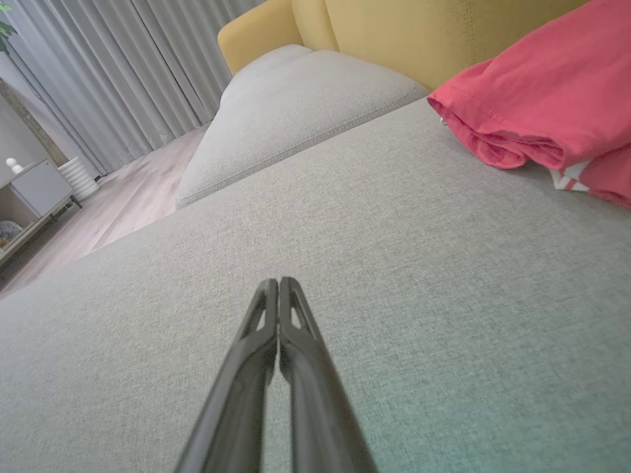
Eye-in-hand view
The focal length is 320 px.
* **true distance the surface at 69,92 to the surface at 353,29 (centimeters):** 347
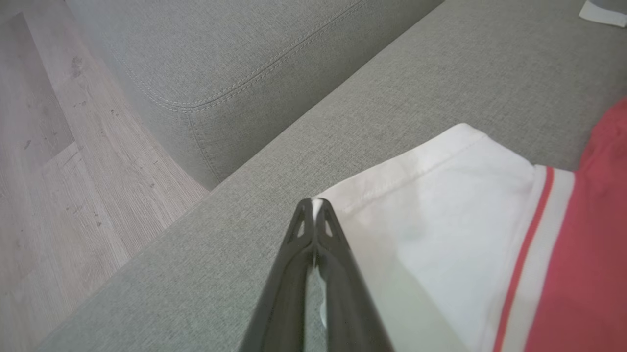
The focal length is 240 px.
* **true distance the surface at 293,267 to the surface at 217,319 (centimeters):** 10
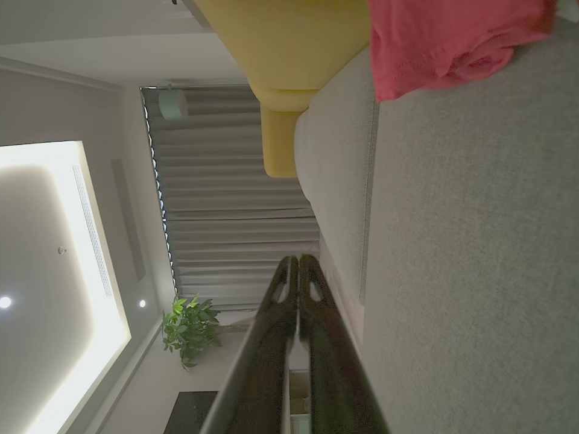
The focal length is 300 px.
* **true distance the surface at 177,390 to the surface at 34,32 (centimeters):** 305
